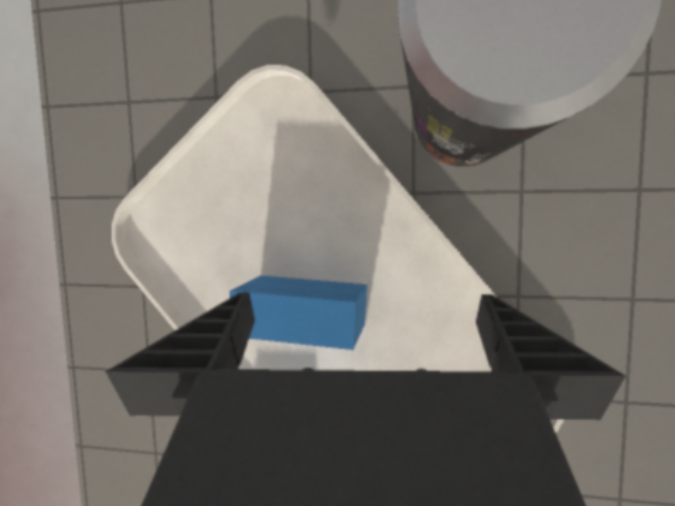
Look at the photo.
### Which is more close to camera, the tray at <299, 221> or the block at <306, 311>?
the block

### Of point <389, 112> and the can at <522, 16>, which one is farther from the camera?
point <389, 112>

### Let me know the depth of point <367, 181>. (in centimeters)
21.6 cm

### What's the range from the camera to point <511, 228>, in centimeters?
20.6 cm

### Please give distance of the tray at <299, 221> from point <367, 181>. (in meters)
0.046 m

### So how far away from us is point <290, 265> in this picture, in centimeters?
23.4 cm

